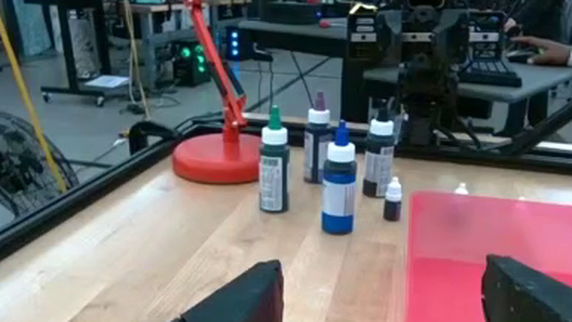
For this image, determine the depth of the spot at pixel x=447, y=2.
around 55.9 cm
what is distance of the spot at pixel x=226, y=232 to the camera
around 51.7 cm
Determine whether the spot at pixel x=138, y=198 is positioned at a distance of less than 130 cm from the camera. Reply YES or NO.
YES
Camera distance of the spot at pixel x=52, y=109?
around 352.2 cm
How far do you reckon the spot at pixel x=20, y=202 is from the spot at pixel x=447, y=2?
around 175.9 cm
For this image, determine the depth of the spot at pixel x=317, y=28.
around 122.3 cm
